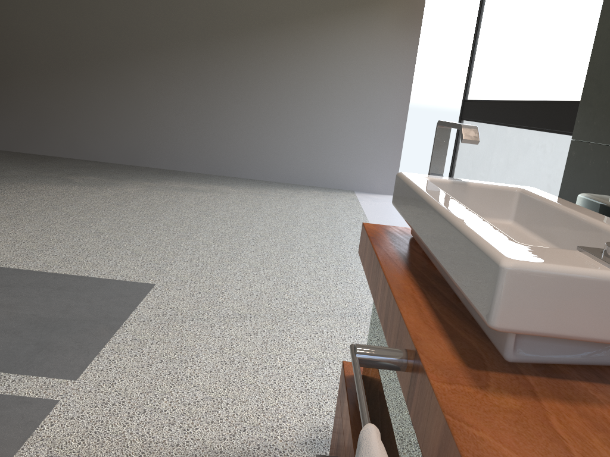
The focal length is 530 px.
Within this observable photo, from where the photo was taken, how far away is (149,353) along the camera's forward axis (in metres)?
2.01

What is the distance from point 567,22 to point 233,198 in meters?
3.07

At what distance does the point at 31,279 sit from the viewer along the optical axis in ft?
8.42

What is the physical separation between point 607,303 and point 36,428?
1.53 meters

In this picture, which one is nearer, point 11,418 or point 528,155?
point 11,418

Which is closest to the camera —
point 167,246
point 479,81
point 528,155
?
point 167,246

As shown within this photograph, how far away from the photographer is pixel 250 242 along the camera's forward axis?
3.63 m

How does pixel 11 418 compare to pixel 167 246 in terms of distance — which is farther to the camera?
pixel 167 246

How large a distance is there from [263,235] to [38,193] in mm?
1951

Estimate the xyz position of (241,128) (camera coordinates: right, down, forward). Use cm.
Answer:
(-74, -110, 612)

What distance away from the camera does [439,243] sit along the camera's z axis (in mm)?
854

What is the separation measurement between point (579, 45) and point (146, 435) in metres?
3.32

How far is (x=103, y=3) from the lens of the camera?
582cm

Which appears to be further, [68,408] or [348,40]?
[348,40]

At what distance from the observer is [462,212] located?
851mm

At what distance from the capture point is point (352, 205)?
537 centimetres

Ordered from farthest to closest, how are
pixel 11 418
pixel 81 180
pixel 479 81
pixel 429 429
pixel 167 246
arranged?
pixel 81 180
pixel 479 81
pixel 167 246
pixel 11 418
pixel 429 429

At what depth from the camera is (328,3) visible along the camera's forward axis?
5.80 metres

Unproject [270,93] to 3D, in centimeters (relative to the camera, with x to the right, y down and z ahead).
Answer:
(-39, -149, 603)

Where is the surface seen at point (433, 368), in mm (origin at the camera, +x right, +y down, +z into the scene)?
(156, 176, 640)

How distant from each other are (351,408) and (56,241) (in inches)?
99.5

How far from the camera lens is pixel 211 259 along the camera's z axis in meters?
3.17

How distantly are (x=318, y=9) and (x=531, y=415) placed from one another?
230 inches
